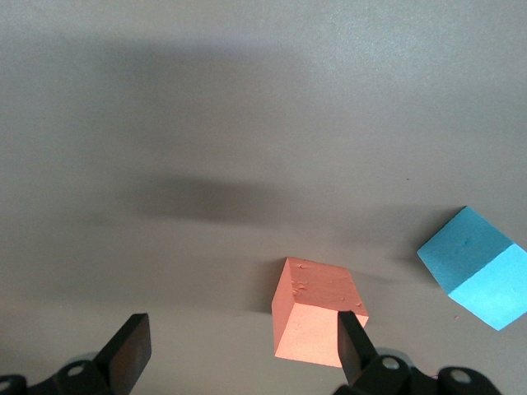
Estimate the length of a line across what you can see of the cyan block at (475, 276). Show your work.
Physical span ≈ 5.9 cm
Edge pixels: (456, 301), (507, 237)
Span in the image = √((507 - 456)² + (301 - 237)²) = 82 px
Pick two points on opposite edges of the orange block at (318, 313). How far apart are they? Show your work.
Physical span ≈ 8.3 cm
Edge pixels: (309, 361), (329, 265)
Span in the image = √((329 - 309)² + (361 - 265)²) = 98 px
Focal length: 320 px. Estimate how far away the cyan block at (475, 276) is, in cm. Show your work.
Distance from the camera = focal length × physical span / span in the image = 320 × 5.9 / 82 = 23.0 cm
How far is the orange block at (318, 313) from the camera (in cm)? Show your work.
Distance from the camera = focal length × physical span / span in the image = 320 × 8.3 / 98 = 27.1 cm
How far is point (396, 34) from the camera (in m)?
0.215
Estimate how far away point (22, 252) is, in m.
0.292
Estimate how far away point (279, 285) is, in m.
0.297
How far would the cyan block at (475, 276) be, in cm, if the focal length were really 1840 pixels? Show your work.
Distance from the camera = focal length × physical span / span in the image = 1840 × 5.9 / 82 = 132.4 cm
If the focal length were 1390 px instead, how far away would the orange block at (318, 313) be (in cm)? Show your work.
Distance from the camera = focal length × physical span / span in the image = 1390 × 8.3 / 98 = 117.7 cm
